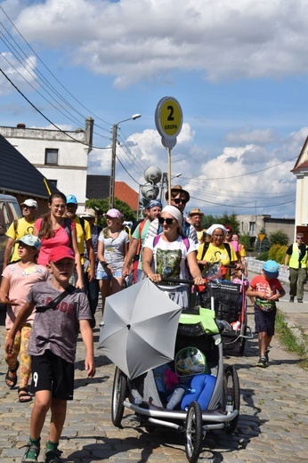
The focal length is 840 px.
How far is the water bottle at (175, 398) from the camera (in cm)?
621.5
